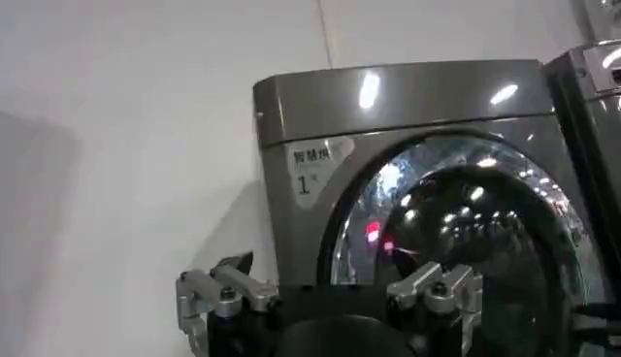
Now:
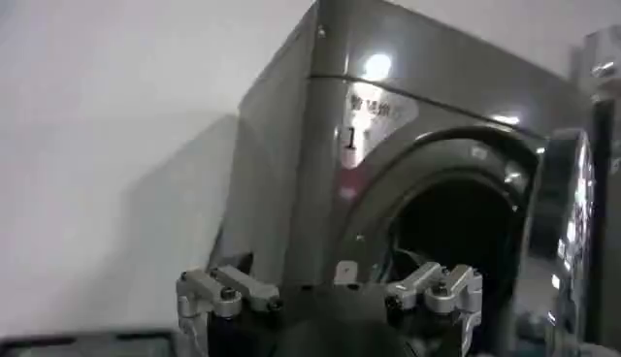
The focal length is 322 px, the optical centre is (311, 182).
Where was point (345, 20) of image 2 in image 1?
[273, 100]
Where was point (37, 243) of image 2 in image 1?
[131, 333]
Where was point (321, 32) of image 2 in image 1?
[260, 114]
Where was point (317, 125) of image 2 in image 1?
[275, 184]
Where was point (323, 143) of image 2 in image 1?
[282, 196]
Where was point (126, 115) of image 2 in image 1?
[169, 212]
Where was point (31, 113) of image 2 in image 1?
[104, 234]
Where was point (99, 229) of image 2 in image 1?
[173, 309]
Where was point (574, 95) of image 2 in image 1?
[514, 68]
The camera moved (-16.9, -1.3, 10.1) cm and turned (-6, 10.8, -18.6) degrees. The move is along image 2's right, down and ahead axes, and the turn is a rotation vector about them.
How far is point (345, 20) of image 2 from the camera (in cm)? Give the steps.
Same point in image 1: (273, 100)
Lens distortion: small
Without the rotation = (273, 100) rotated by (6, -10.8, 18.6) degrees = (244, 41)
Parallax in x = 244 - 345 = -101 px
Pixels from centre = 244 - 311 = -67 px
Depth = (focal length * move right - pixels from centre * move ahead) / parallax = (322 * (-16.9) - (-67) * 10.1) / (-101) = (-5441.8 - (-676.7)) / (-101) = -4765.1 / (-101) = 47.2 cm
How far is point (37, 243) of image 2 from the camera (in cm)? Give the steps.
Same point in image 1: (131, 333)
Lens distortion: small
Without the rotation = (131, 333) rotated by (6, -10.8, 18.6) degrees = (10, 232)
Parallax in x = 10 - 37 = -27 px
Pixels from centre = 10 - 311 = -301 px
Depth = (focal length * move right - pixels from centre * move ahead) / parallax = (322 * (-16.9) - (-301) * 10.1) / (-27) = (-5441.8 - (-3040.1)) / (-27) = -2401.7 / (-27) = 89.0 cm
